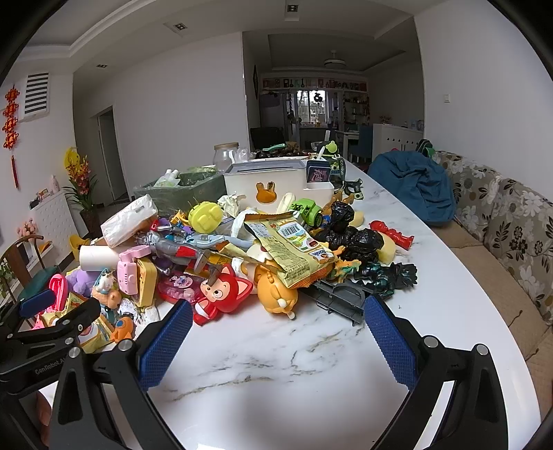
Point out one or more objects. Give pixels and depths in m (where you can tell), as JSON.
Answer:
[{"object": "blue cloth", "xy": [415, 183], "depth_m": 1.110}, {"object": "white marble table", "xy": [294, 363], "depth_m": 0.184}, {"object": "yellow-green snack bag", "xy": [290, 249], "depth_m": 0.240}, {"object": "red fox toy", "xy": [221, 294], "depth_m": 0.224}, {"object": "sofa", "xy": [501, 228]}]

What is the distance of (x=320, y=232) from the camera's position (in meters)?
0.319

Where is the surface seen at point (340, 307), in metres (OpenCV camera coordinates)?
(0.071, 0.077, 0.229)

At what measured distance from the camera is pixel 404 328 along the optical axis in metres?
0.076

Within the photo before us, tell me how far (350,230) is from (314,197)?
17.7 cm

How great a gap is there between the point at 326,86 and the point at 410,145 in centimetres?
334.2

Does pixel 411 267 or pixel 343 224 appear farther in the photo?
pixel 343 224

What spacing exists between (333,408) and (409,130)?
3.786 m

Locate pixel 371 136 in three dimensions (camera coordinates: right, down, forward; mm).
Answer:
(1711, -1892, 3292)

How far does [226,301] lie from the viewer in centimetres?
22.5

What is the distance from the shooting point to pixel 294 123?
466.1cm

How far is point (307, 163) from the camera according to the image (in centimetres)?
46.1

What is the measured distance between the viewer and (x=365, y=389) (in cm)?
14.8

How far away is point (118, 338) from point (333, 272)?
28.6 cm

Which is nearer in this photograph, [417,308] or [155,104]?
[417,308]

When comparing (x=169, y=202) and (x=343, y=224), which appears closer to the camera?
(x=343, y=224)

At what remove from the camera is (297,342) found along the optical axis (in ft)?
0.679

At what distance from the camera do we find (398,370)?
2.62 inches
